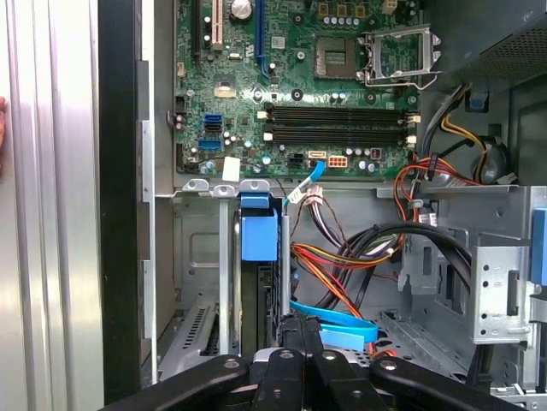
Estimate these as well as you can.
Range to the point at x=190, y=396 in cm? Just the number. 9.0
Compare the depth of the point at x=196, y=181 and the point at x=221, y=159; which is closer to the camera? point at x=196, y=181
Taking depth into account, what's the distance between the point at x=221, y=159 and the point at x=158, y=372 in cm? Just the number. 19.5
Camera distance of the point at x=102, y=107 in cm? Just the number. 17.4
